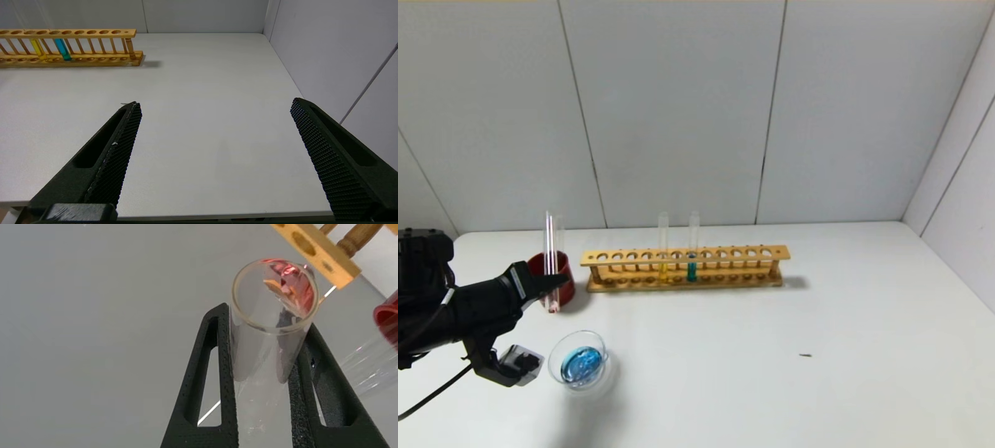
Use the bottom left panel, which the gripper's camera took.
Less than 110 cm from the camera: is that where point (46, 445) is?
yes
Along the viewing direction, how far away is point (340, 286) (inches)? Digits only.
9.7
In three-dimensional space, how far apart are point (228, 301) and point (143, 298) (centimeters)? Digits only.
11.1
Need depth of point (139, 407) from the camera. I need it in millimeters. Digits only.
468
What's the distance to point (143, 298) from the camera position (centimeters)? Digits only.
46.6
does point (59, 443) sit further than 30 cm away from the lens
yes
